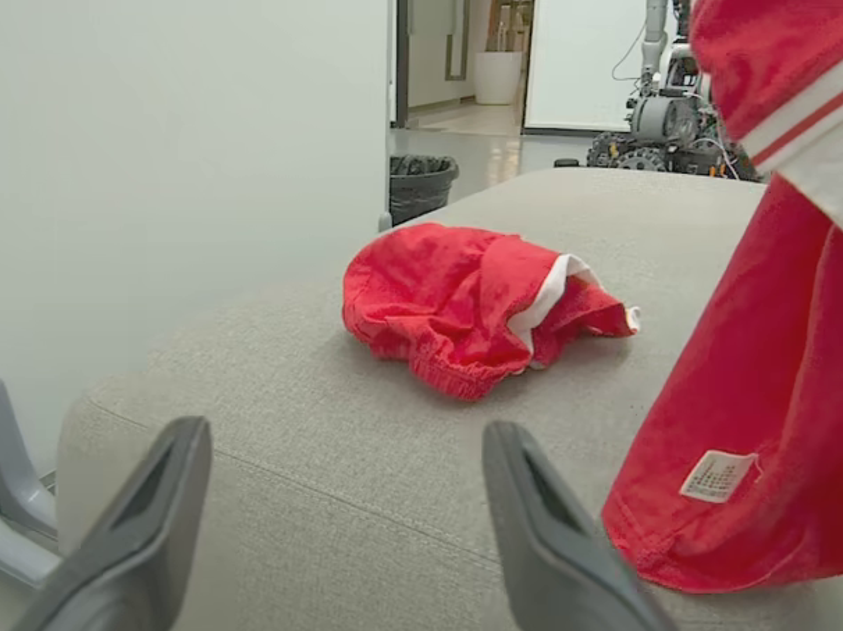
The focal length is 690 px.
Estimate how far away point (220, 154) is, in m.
1.015
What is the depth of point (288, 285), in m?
0.651
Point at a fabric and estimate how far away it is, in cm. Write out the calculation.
Position in the image: (470, 303)
Edges: (344, 291), (584, 335)
Size in the image = √((584 − 344)² + (335 − 291)²) = 244 px
True size ≈ 17.0 cm
Depth = focal length × true size / size in the image = 690 × 17.0 / 244 = 48.1 cm
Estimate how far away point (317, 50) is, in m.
1.151
